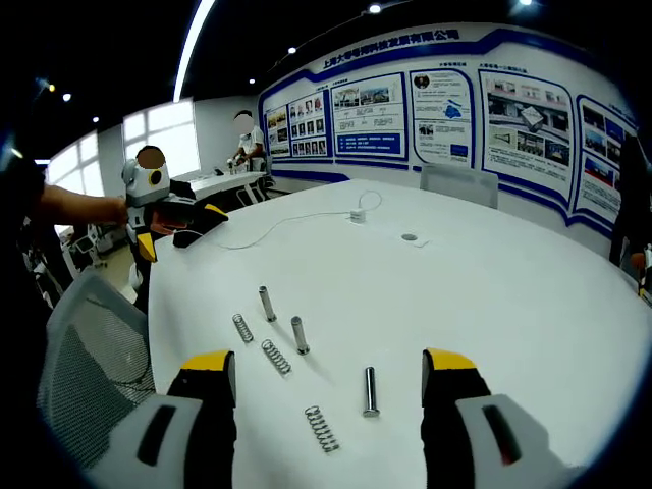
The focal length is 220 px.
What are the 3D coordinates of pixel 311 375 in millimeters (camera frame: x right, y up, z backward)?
(-21, -141, -218)

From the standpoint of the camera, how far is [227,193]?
2.30 m

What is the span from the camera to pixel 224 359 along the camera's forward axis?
3.55 inches

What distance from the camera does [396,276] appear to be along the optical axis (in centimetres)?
38.0

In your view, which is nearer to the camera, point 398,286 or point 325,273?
point 398,286

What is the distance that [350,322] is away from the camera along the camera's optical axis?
0.29m

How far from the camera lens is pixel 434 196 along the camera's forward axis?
0.90m

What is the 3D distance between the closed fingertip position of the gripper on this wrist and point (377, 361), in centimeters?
13.5

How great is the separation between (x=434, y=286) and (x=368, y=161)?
99.28 inches

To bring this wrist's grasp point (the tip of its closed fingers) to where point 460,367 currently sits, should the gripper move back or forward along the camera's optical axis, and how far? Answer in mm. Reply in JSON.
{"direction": "back", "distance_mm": 47}

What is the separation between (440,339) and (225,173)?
143.50 inches

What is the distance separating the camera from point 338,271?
407 mm

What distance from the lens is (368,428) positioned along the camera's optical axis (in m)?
0.15

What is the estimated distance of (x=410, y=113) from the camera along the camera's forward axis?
71.59 inches

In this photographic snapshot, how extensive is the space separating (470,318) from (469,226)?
41.9cm

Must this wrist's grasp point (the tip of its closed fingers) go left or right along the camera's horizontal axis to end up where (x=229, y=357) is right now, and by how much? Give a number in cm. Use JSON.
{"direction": "left", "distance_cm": 5.6}

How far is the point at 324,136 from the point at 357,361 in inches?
128.55

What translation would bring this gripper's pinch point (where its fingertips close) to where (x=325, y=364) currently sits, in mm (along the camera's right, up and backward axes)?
(-9, -70, -106)

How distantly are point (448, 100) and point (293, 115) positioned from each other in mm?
2680

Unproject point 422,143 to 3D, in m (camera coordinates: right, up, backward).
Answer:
(0.962, 1.143, -1.882)

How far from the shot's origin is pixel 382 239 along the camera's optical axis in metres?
0.52

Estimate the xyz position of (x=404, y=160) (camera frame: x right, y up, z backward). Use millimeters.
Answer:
(837, 1031, -2140)

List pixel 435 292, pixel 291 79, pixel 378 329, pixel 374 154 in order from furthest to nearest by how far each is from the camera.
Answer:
pixel 291 79 > pixel 374 154 > pixel 435 292 > pixel 378 329

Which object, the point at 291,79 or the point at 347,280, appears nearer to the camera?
the point at 347,280

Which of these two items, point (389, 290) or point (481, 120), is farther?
point (481, 120)

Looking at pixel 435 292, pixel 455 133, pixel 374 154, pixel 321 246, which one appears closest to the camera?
pixel 435 292

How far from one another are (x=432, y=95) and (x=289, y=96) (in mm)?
2616
